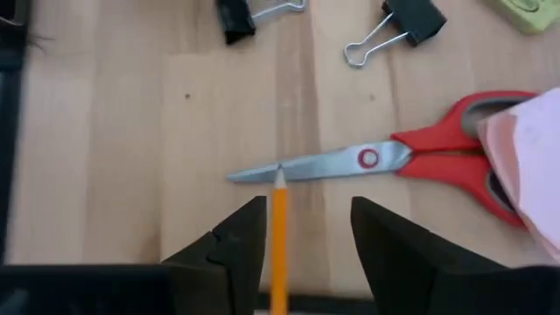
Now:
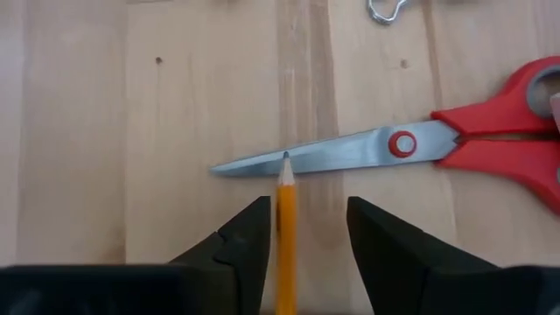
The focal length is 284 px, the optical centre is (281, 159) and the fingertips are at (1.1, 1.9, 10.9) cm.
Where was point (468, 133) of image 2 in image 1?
[418, 150]
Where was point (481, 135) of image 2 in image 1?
[428, 151]
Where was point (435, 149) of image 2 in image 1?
[392, 162]
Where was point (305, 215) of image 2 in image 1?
[294, 213]
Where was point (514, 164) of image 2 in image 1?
[453, 173]
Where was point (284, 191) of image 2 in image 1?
[278, 194]
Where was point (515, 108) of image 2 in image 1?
[453, 130]
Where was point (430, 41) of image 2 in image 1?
[392, 80]
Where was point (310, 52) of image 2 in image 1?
[300, 90]
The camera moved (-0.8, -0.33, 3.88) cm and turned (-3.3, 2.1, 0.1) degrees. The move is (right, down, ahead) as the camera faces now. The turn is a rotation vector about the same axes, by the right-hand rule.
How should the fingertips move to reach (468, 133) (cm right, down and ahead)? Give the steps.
In image 1: (418, 150)
Lens distortion: small
Corrected for the turn = (418, 150) rotated by (3.3, -2.1, -0.1) degrees = (406, 134)
Disparity in x = 406 - 468 = -62 px
Pixels from centre = 406 - 281 = 125 px
Depth = (focal length × move right - pixels from centre × move ahead) / disparity = (284 × (-0.8) - 125 × 3.88) / (-62) = (-227.2 - 485) / (-62) = -712.2 / (-62) = 11.5 cm
Right of the camera = (x - centre x) × depth / focal length = (468 - 281) × 11.5 / 284 = 7.6 cm
Down from the camera = (y - centre y) × depth / focal length = (133 - 159) × 11.5 / 284 = -1.1 cm
From the fingertips = (right, down, depth) - fingertips = (7.6, -1.1, 11.5) - (1.1, 1.9, 10.9) = (6.5, -3.0, 0.6) cm
If I closed now, would that point be between the fingertips? no
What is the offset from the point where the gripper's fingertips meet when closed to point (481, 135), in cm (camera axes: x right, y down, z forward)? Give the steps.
In image 1: (428, 151)
Lens distortion: small
Corrected for the turn = (428, 151) rotated by (3.3, -2.1, -0.1) degrees = (415, 135)
Disparity in x = 415 - 481 = -66 px
Pixels from centre = 415 - 281 = 134 px
Depth = (focal length × move right - pixels from centre × move ahead) / disparity = (284 × (-0.8) - 134 × 3.88) / (-66) = (-227.2 - 519.92) / (-66) = -747.12 / (-66) = 11.3 cm
Right of the camera = (x - centre x) × depth / focal length = (481 - 281) × 11.3 / 284 = 8.0 cm
Down from the camera = (y - centre y) × depth / focal length = (135 - 159) × 11.3 / 284 = -1.0 cm
From the fingertips = (right, down, depth) - fingertips = (8.0, -1.0, 11.3) - (1.1, 1.9, 10.9) = (6.9, -2.9, 0.4) cm
If I closed now, would that point be between the fingertips? no
